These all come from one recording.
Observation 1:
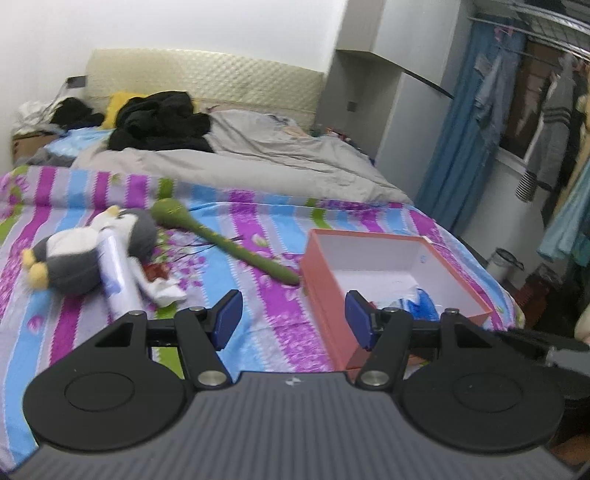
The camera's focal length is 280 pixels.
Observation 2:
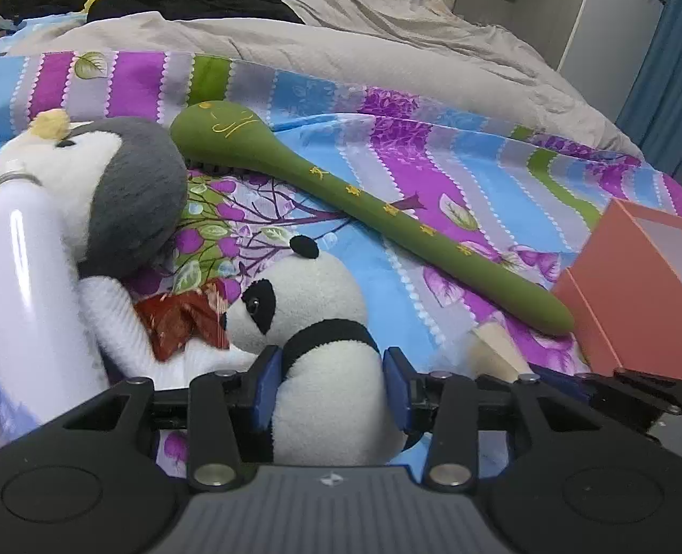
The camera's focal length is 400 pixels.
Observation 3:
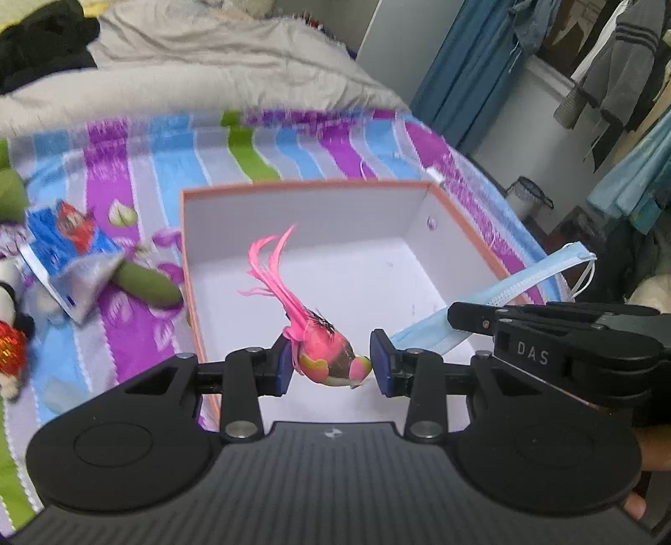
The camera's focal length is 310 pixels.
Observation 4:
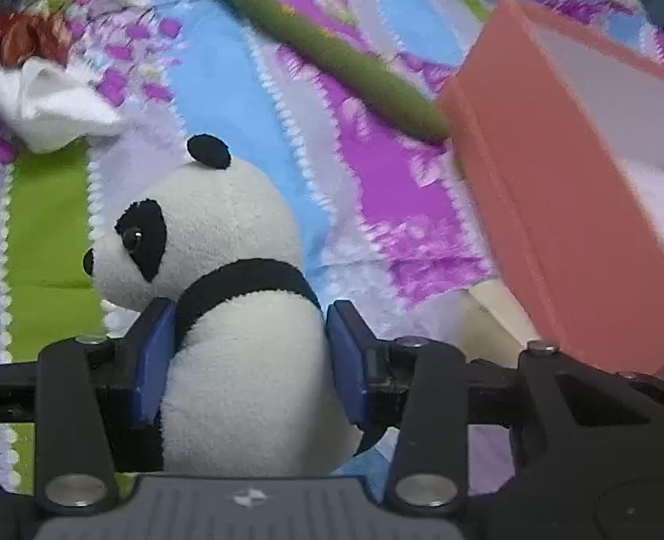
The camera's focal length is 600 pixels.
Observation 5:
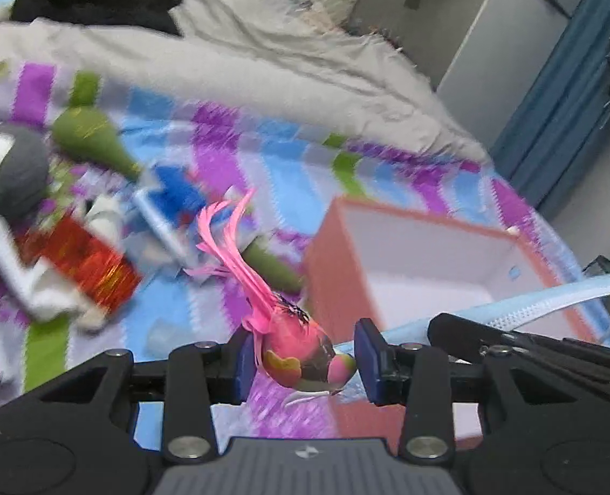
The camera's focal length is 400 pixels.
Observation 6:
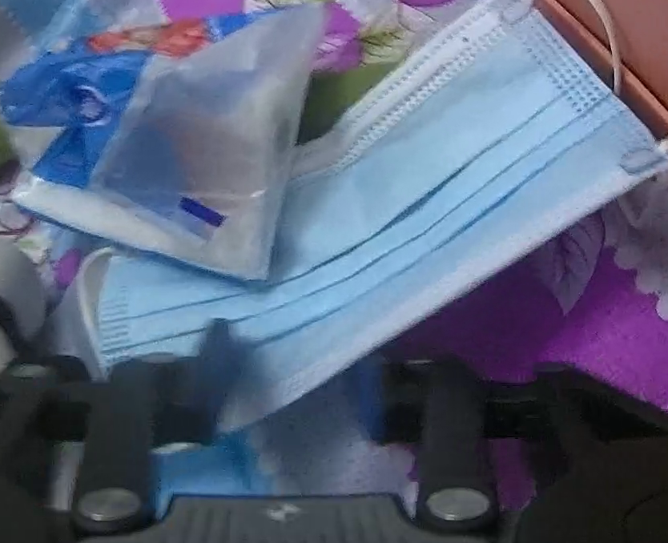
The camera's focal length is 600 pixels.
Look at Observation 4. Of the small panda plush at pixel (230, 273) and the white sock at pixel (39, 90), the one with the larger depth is the white sock.
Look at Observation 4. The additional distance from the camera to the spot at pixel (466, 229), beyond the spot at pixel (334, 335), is 0.3 m.
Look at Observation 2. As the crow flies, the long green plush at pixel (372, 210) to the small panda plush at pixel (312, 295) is 0.2 m.
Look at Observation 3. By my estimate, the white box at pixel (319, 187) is 0.4 m from the camera.
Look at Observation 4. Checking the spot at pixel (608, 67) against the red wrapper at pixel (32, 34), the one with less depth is the red wrapper at pixel (32, 34).
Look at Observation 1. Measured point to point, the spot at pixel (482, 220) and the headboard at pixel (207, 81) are 2.6 m apart.
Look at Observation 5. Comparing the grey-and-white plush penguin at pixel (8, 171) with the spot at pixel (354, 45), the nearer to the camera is the grey-and-white plush penguin at pixel (8, 171).
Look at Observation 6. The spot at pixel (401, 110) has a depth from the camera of 0.2 m.
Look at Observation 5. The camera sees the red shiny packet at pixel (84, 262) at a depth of 0.4 m.
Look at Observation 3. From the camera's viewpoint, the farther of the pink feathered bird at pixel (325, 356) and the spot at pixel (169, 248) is the spot at pixel (169, 248).
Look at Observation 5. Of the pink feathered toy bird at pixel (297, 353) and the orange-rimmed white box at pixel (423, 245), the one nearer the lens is the pink feathered toy bird.
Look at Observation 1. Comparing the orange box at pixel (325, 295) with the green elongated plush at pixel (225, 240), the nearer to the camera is the orange box.
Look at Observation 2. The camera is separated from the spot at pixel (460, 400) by 0.1 m.
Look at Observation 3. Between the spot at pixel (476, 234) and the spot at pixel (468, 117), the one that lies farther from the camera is the spot at pixel (468, 117).
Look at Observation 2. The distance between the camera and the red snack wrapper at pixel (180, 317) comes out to 0.2 m.
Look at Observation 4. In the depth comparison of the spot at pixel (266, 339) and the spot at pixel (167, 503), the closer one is the spot at pixel (167, 503).
